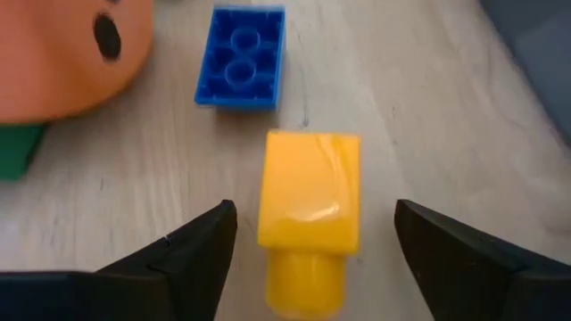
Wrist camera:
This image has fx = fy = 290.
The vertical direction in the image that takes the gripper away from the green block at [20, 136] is down.
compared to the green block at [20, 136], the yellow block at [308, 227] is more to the right in this shot.
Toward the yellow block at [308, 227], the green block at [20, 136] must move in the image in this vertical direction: down.
